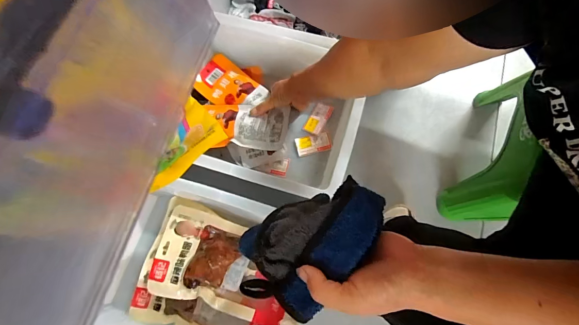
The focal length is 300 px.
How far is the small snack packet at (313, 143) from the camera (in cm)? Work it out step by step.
Edge pixels: (295, 148), (331, 140)
Physical size ≈ 7.6 cm
Size in the image = sqrt((331 - 295)^2 + (148 - 140)^2) = 37 px
Distance = focal length * physical size / size in the image = 300 * 7.6 / 37 = 61.6 cm
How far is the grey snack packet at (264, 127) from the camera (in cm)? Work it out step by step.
Edge pixels: (233, 128), (288, 128)
Physical size ≈ 10.3 cm
Size in the image = 288 - 233 = 55 px
Distance = focal length * physical size / size in the image = 300 * 10.3 / 55 = 56.2 cm
